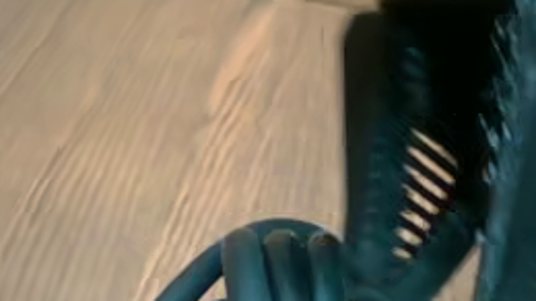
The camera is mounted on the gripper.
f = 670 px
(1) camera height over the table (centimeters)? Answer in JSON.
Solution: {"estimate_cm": 43.4}
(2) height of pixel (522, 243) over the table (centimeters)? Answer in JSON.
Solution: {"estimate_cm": 35.0}
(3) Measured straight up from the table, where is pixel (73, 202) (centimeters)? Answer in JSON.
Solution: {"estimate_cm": 0.0}
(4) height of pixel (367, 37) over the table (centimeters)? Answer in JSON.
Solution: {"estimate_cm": 35.2}
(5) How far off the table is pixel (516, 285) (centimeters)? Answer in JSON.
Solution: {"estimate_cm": 34.3}
